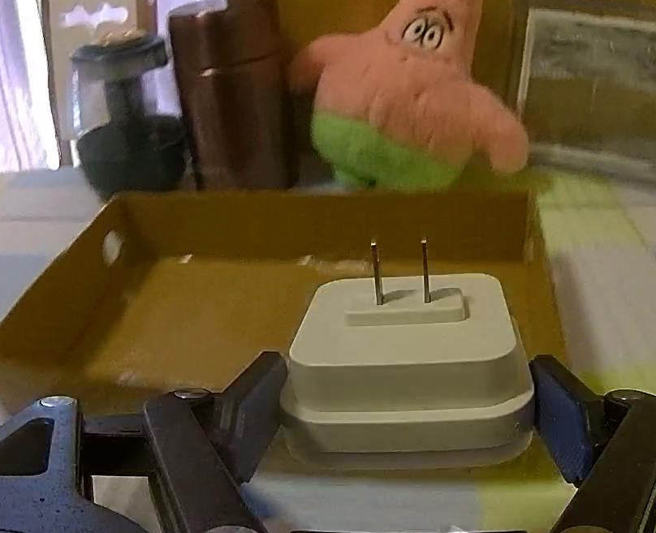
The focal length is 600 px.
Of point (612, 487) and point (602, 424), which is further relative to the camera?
point (602, 424)

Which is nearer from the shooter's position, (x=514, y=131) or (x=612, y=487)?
(x=612, y=487)

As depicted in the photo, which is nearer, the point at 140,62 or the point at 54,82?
the point at 140,62

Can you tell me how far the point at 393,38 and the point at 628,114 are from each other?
9.49 inches

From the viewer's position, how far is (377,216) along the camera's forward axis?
0.46 meters

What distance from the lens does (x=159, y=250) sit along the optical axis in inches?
20.16

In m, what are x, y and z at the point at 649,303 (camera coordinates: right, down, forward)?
(0.232, 0.031, 0.400)

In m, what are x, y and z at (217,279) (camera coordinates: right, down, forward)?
(-0.089, 0.011, 0.486)

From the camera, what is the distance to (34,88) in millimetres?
1488

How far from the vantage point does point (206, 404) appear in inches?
4.29

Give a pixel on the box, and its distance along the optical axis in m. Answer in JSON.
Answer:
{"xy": [166, 309], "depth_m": 0.458}

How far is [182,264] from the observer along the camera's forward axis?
50.6cm

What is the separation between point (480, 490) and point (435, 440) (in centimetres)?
20.5

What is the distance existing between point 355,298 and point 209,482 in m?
0.08

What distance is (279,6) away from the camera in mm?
590

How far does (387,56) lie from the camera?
514mm

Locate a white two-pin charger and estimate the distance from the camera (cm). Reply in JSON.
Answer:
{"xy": [406, 358], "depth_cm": 11.9}

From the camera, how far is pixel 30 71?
1.46 meters

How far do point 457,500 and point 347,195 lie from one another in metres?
0.25
